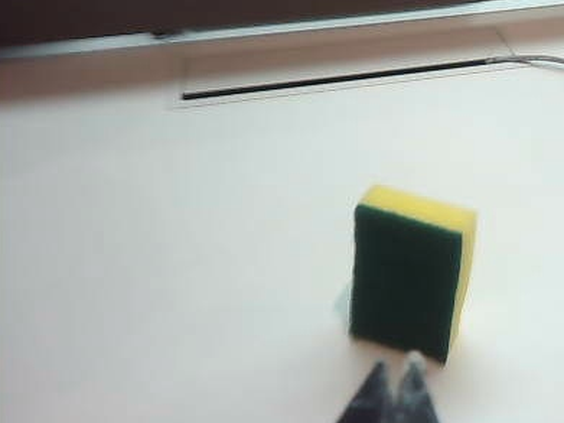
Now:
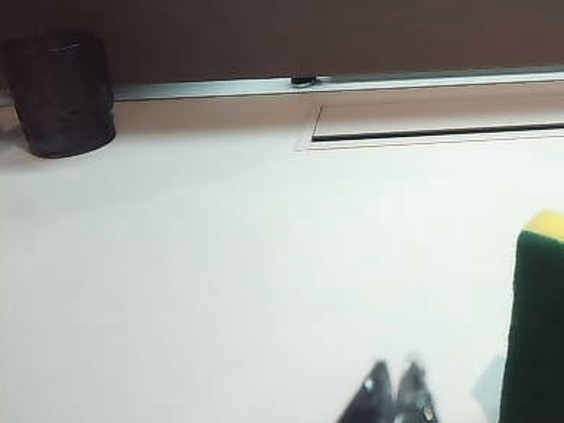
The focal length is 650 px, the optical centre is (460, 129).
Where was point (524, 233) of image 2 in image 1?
[360, 205]
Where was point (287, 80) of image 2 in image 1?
[148, 33]
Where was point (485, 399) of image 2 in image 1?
[341, 312]
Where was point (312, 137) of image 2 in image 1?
[182, 95]
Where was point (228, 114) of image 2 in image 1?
[96, 73]
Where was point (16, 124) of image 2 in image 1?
out of view
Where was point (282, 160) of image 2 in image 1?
[157, 121]
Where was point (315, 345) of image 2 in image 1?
[210, 287]
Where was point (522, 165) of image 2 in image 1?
[373, 112]
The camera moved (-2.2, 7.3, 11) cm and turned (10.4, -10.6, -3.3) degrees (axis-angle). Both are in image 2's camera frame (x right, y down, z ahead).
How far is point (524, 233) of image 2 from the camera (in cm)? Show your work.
Match in image 1: (360, 205)
Lens distortion: small
Without the rotation = (360, 205) rotated by (-10.4, 10.6, 3.3) degrees = (472, 325)
Disparity in y = 325 - 233 = 92 px
Pixels from centre = 325 - 129 = 196 px
Depth = (focal length · move down - pixels from centre · move ahead) / disparity = (650 · 7.3 - 196 · 11) / 92 = (4745 - 2156) / 92 = 2589 / 92 = 28.1 cm
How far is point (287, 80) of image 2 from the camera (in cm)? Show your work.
Match in image 1: (148, 33)
Lens distortion: small
Without the rotation = (148, 33) rotated by (-10.4, 10.6, 3.3) degrees = (290, 141)
Disparity in y = 141 - 80 = 61 px
Pixels from centre = 141 - 129 = 12 px
Depth = (focal length · move down - pixels from centre · move ahead) / disparity = (650 · 7.3 - 12 · 11) / 61 = (4745 - 132) / 61 = 4613 / 61 = 75.6 cm
